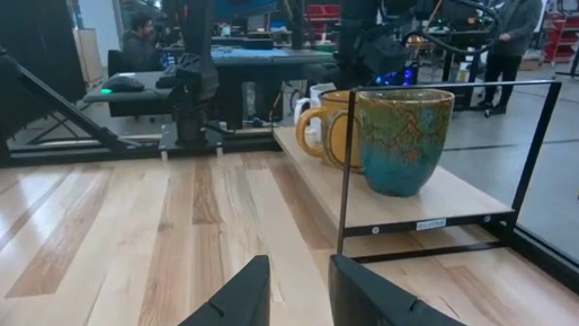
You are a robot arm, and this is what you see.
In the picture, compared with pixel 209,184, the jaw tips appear lower.
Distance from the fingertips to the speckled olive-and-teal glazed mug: 13in.
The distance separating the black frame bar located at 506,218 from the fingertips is 16in.
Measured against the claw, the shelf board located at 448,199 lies right.
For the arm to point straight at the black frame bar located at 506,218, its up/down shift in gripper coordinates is 4in down.
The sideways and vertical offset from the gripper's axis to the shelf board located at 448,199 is 8in right and 4in down.
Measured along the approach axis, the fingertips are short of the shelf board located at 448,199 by 12in.
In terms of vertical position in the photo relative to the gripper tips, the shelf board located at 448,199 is further up.
